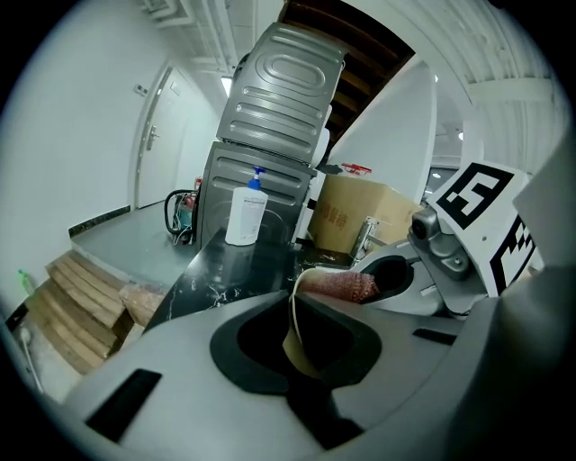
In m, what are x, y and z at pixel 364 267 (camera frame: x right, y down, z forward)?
(0.084, 0.045, 0.138)

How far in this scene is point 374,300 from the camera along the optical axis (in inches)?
3.75

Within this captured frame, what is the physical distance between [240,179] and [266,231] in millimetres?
295

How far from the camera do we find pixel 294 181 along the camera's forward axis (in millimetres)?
651

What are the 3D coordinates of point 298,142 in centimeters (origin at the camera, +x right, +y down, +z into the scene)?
(4.5, -40.8, 58.7)

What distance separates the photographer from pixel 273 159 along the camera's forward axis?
1.955 feet

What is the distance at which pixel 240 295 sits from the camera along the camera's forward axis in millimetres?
193

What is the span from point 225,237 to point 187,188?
3.198 metres

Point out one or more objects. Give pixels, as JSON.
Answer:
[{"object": "bowl", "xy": [296, 353]}]

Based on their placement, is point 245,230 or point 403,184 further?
point 403,184

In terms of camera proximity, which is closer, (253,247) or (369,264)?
(369,264)

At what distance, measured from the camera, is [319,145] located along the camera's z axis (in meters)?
0.638

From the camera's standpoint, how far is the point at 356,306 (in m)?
0.072

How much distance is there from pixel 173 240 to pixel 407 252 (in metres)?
1.640

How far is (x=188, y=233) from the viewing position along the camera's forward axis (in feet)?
3.633

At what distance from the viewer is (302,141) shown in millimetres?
589

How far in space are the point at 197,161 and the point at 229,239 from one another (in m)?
3.378

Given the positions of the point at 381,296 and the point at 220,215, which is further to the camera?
the point at 220,215
